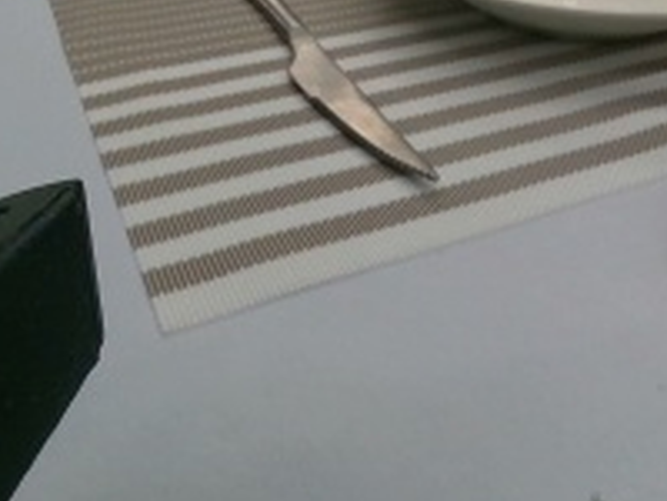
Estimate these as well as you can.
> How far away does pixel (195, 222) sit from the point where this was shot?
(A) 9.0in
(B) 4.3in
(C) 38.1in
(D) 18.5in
A
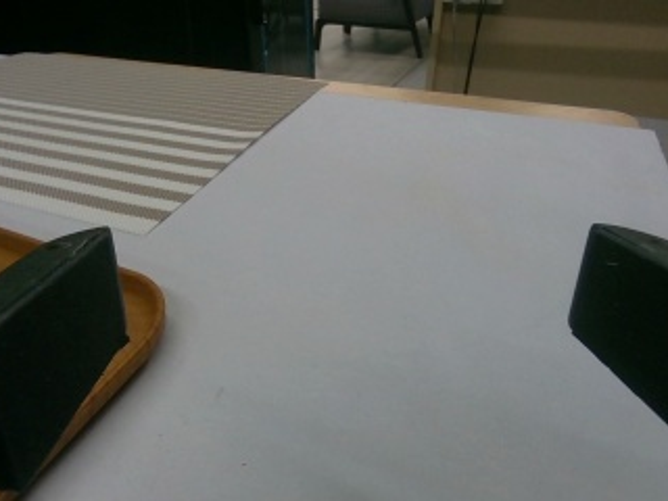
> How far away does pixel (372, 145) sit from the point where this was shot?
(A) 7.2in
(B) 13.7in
B
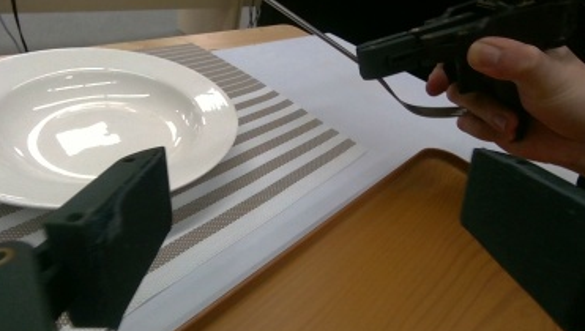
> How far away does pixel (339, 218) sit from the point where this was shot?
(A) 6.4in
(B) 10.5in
B
